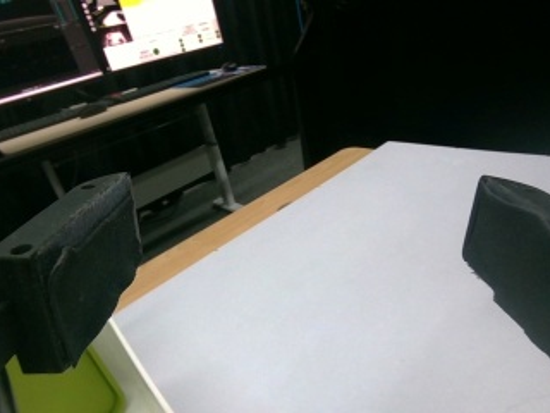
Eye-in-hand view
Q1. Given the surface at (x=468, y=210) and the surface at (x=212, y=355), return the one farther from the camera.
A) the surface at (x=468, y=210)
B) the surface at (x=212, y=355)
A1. A

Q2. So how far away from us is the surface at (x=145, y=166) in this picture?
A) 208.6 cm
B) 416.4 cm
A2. A

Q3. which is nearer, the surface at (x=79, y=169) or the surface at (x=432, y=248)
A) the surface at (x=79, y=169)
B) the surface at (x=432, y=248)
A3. B

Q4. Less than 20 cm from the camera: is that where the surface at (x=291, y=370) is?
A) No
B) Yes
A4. A

